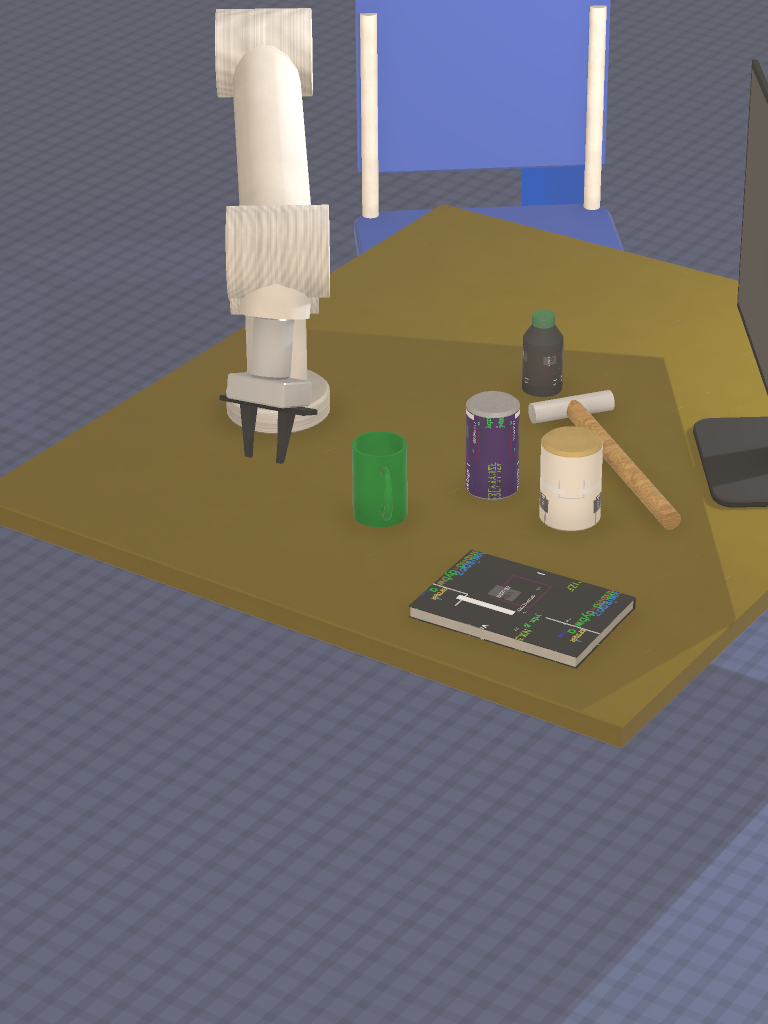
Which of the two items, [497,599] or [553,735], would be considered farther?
[553,735]

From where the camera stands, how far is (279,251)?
3.019m

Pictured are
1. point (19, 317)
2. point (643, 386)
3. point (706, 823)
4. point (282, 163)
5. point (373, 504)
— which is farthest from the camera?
point (19, 317)

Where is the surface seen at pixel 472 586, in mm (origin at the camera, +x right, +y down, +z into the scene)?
(103, 86, 3240)

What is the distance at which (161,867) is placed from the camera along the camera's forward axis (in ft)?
12.921

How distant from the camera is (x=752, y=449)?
3.534 meters

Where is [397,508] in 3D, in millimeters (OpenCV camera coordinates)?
(16, -4, 3386)

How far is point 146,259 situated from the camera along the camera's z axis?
5717 millimetres

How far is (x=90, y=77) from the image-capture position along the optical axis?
6.613 metres

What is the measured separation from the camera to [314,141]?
6258 mm

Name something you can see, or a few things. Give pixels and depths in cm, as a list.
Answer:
- mug (379, 478): 335.7 cm
- hammer (611, 449): 350.7 cm

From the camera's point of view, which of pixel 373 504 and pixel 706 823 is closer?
pixel 373 504

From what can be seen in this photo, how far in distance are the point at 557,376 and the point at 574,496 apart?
1.204 ft

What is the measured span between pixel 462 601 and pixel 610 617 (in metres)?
0.171

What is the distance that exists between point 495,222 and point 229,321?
137.0 cm

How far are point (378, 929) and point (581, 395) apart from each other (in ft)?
2.589

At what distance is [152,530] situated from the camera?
11.118 feet

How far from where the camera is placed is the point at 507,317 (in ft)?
12.775
